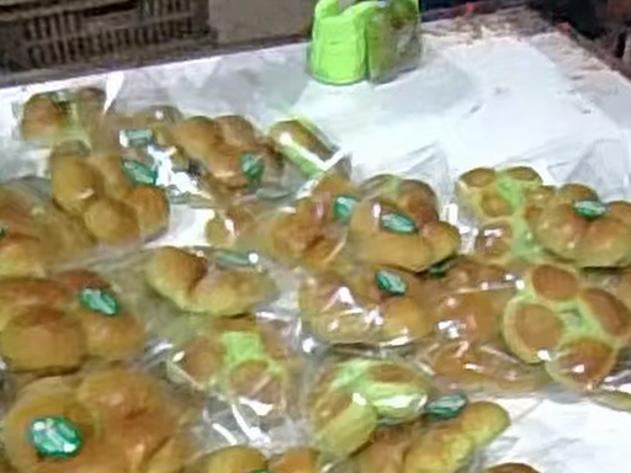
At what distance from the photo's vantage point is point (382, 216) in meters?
1.01

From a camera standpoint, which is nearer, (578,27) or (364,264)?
(364,264)

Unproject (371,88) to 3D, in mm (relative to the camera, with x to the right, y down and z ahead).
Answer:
(83, -212, 1416)

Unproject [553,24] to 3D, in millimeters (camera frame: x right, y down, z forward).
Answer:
(392, -349, 1586)

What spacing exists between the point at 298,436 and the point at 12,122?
683 mm

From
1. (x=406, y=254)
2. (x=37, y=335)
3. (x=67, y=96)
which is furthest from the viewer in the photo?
(x=67, y=96)

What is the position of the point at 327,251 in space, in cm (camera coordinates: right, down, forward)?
(1.4, 1.7, 103.1)

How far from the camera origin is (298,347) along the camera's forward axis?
0.89 metres

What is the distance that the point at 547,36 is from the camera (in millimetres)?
1559

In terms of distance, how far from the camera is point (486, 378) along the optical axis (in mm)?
899

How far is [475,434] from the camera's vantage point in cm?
74.7

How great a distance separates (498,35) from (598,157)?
0.51 metres

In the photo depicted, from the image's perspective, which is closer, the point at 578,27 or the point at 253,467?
the point at 253,467

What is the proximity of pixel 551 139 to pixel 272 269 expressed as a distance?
0.49m

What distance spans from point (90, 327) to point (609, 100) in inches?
33.35

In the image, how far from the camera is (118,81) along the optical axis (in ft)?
4.40

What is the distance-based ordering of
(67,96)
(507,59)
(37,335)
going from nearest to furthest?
(37,335) → (67,96) → (507,59)

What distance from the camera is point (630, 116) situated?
1.33 meters

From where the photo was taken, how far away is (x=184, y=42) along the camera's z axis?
5.985 feet

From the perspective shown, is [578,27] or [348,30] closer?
[348,30]

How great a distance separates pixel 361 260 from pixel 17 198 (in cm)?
34.4

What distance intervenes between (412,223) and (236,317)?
21.2cm

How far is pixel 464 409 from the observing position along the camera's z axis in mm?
794
